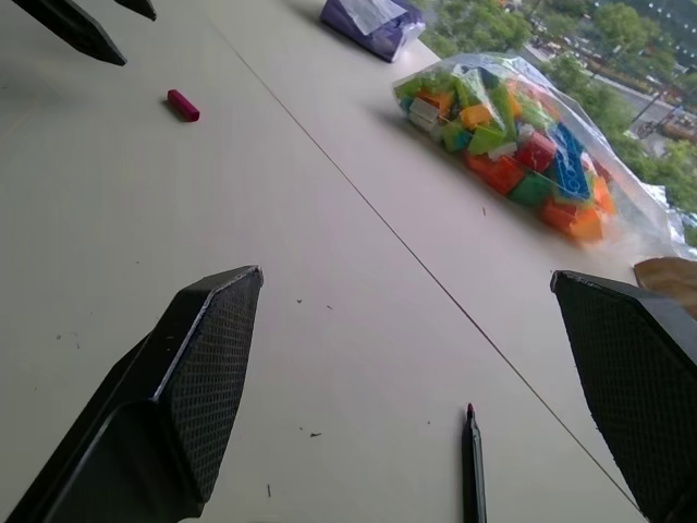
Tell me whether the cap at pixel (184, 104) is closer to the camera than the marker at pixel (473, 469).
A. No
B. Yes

A

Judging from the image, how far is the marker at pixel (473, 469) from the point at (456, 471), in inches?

0.4 in

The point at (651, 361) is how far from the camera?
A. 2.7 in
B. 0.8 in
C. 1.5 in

A

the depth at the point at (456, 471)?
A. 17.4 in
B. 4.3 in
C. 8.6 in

C

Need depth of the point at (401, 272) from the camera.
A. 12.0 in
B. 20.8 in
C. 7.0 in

A

